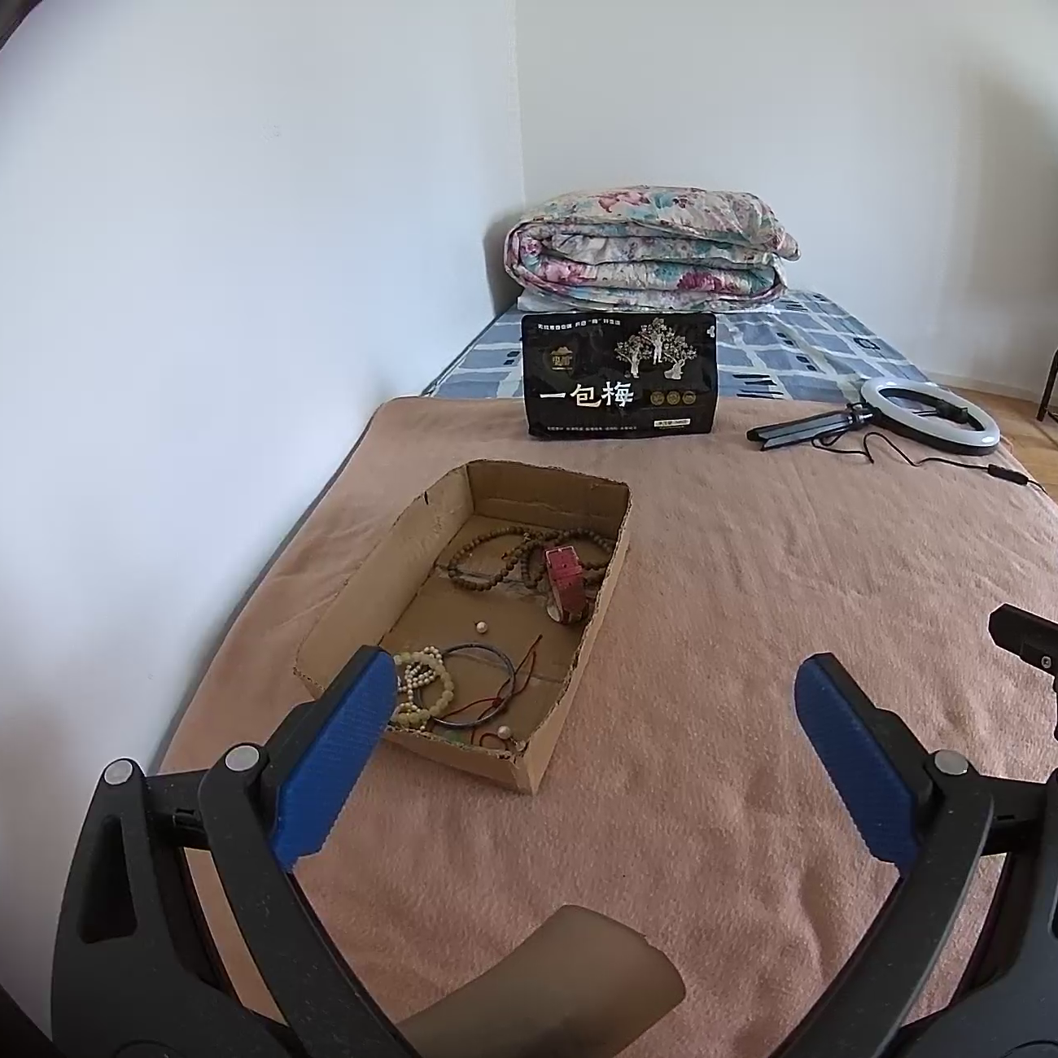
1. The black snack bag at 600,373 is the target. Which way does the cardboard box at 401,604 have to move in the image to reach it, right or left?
Right
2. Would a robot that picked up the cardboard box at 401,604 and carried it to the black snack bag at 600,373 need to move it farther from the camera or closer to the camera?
Farther
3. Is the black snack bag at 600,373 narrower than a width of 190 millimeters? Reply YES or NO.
YES
